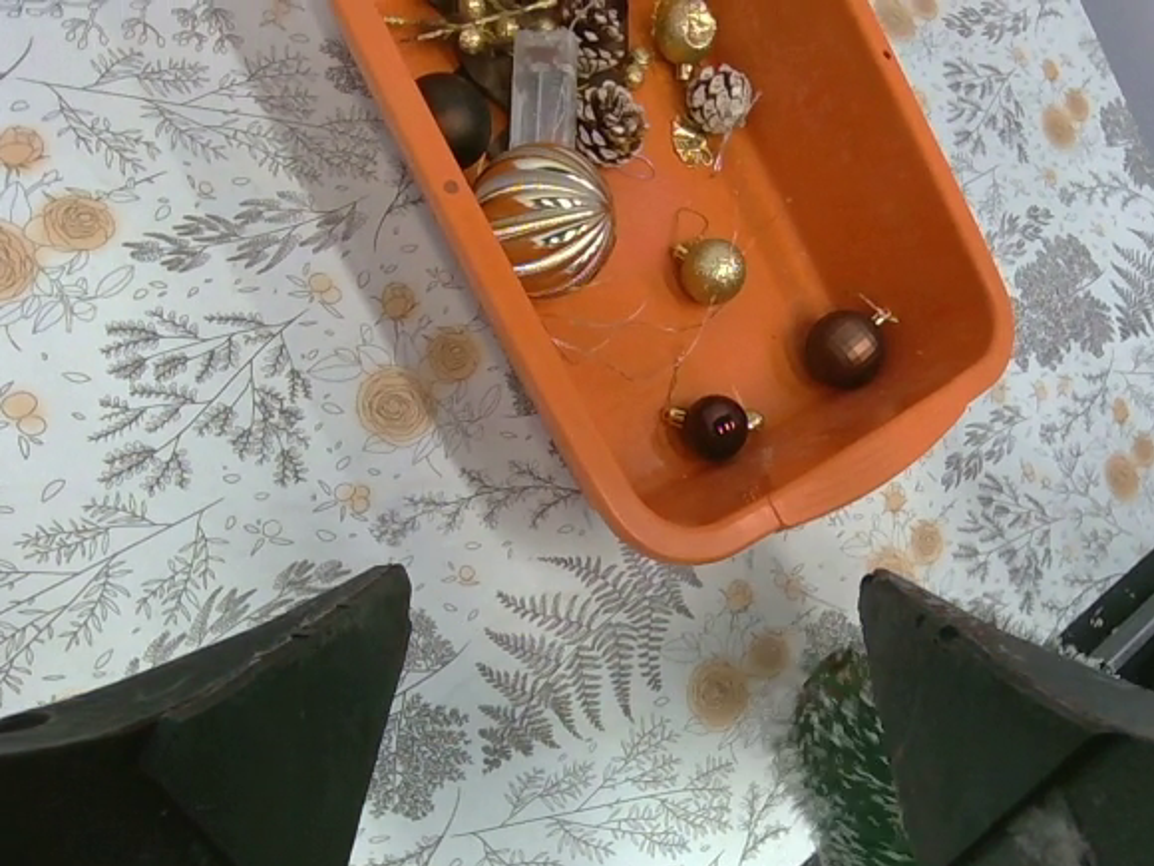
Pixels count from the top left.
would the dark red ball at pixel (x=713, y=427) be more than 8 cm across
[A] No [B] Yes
A
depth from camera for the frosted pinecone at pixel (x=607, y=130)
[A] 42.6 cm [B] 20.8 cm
A
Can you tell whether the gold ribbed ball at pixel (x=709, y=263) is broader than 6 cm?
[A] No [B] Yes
A
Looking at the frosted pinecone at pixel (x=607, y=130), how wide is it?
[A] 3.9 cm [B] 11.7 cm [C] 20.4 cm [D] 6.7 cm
A
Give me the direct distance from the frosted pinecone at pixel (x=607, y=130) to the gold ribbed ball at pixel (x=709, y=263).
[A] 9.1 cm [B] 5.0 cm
A
